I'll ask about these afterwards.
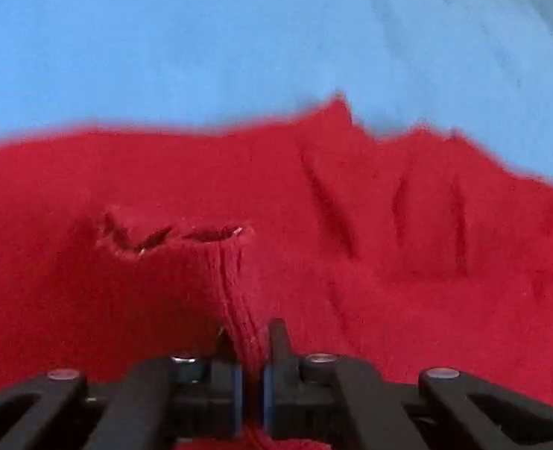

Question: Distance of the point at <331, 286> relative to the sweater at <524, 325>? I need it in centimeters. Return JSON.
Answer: {"answer_cm": 8.8}

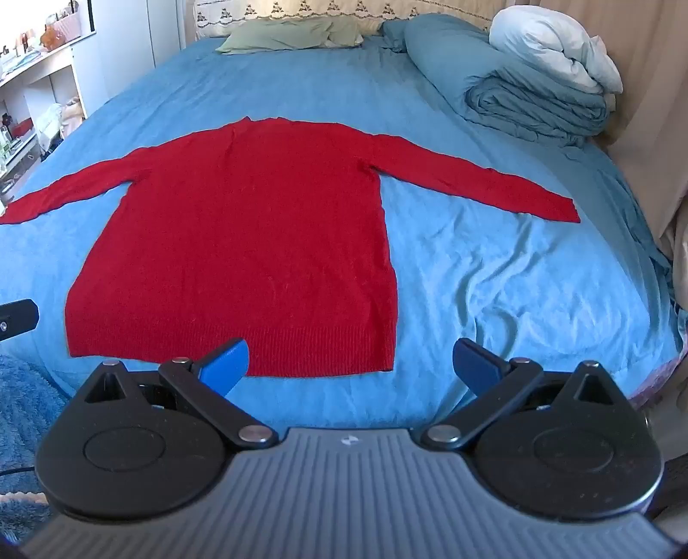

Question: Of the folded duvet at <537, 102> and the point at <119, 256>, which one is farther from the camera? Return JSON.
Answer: {"answer": "folded duvet at <537, 102>"}

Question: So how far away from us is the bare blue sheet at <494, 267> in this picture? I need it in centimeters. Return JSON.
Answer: {"answer_cm": 40.7}

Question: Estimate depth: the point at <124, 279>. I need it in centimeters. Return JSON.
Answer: {"answer_cm": 34.7}

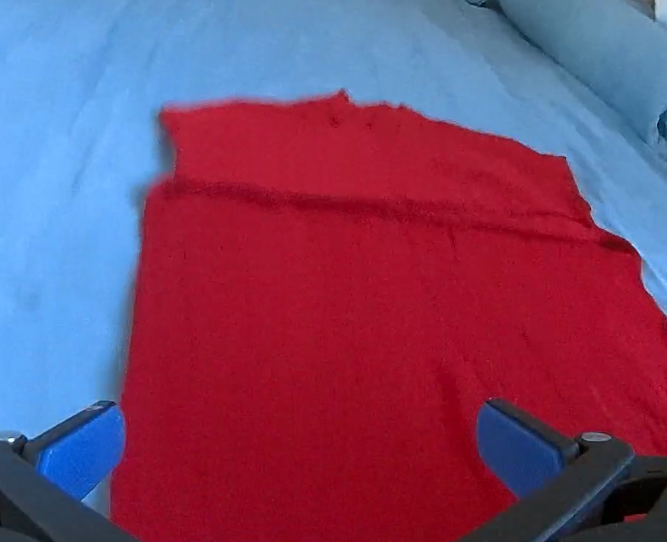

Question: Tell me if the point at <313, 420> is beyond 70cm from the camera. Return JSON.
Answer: {"answer": false}

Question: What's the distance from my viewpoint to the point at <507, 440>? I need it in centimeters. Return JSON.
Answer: {"answer_cm": 12.2}

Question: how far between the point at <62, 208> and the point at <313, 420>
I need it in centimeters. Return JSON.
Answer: {"answer_cm": 24.0}

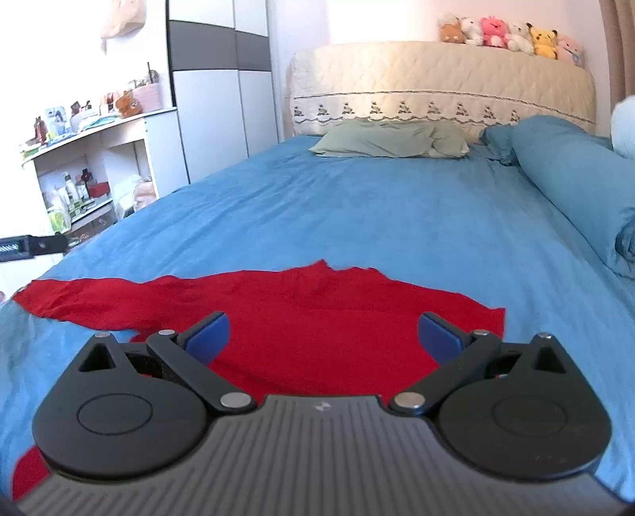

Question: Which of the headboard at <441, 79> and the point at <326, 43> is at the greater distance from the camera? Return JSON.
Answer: {"answer": "point at <326, 43>"}

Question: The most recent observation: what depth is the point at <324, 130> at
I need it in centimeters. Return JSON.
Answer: {"answer_cm": 157.0}

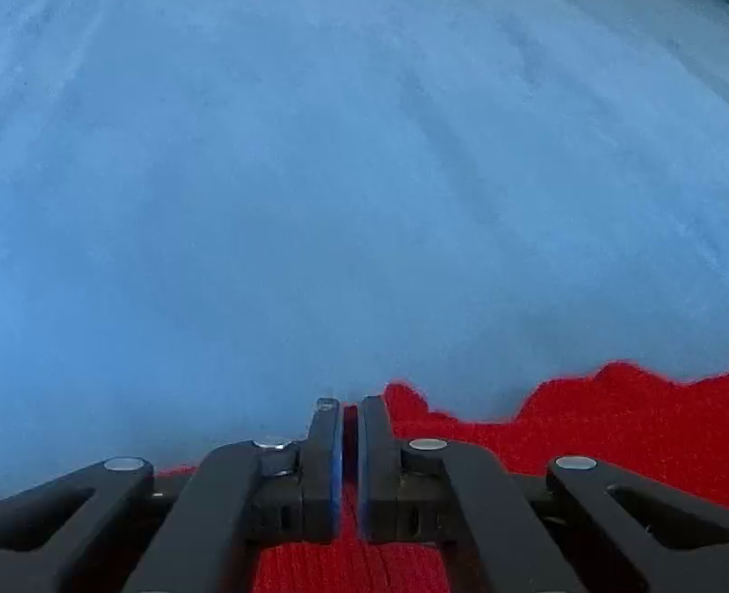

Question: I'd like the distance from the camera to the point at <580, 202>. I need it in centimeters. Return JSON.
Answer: {"answer_cm": 30.7}

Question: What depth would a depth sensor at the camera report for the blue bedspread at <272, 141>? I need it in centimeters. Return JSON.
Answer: {"answer_cm": 33.2}

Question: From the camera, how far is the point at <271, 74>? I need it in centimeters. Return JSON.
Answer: {"answer_cm": 39.7}

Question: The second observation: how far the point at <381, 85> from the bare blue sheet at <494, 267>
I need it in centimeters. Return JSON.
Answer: {"answer_cm": 71.2}

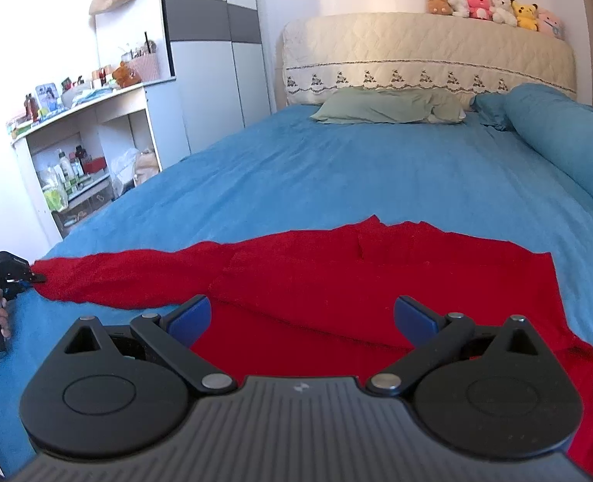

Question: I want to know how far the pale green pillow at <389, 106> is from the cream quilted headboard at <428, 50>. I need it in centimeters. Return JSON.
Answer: {"answer_cm": 53.8}

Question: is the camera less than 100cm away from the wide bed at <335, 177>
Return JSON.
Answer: {"answer": true}

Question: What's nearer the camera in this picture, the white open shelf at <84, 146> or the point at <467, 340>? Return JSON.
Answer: {"answer": "point at <467, 340>"}

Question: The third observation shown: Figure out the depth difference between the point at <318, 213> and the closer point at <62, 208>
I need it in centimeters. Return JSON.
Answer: {"answer_cm": 6.1}

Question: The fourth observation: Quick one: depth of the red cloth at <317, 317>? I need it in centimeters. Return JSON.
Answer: {"answer_cm": 32.9}

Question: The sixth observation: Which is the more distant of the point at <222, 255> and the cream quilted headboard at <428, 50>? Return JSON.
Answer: {"answer": "cream quilted headboard at <428, 50>"}

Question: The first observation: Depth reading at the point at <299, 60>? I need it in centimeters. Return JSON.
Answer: {"answer_cm": 33.4}

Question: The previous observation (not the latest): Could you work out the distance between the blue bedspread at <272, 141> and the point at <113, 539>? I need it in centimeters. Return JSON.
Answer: {"answer_cm": 27.5}

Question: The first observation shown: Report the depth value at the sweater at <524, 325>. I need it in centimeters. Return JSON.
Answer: {"answer_cm": 21.6}

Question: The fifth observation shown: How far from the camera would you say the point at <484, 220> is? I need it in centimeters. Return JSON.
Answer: {"answer_cm": 29.2}

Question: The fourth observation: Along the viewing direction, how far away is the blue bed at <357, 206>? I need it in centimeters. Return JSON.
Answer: {"answer_cm": 64.1}

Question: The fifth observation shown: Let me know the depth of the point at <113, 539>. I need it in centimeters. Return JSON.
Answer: {"answer_cm": 8.0}

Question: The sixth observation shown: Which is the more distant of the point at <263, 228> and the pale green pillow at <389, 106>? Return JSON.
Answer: {"answer": "pale green pillow at <389, 106>"}

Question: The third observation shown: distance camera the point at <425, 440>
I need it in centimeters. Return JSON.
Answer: {"answer_cm": 29.3}

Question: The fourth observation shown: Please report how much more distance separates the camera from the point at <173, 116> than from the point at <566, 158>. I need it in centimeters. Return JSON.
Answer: {"answer_cm": 51.0}

